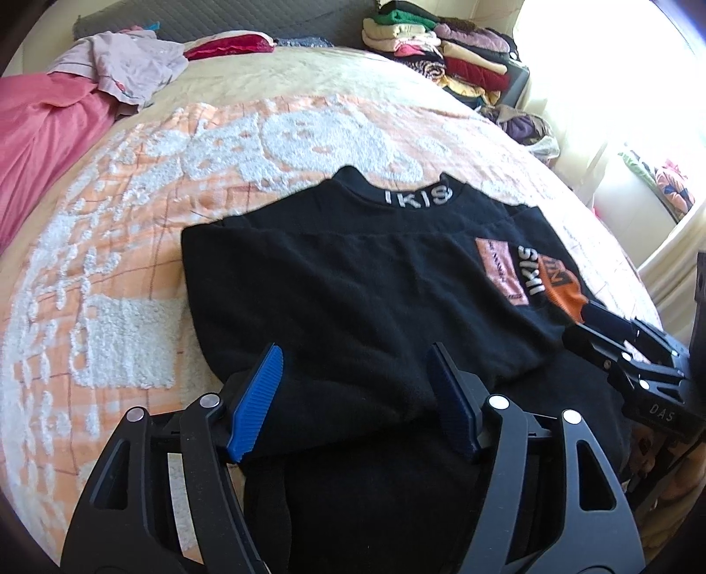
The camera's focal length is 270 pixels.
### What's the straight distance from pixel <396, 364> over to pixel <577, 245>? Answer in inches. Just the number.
15.0

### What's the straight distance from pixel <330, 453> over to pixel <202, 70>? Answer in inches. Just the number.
43.8

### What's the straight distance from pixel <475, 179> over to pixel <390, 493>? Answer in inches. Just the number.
15.3

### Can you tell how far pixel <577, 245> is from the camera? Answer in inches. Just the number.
12.2

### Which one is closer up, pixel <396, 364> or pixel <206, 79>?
pixel <396, 364>

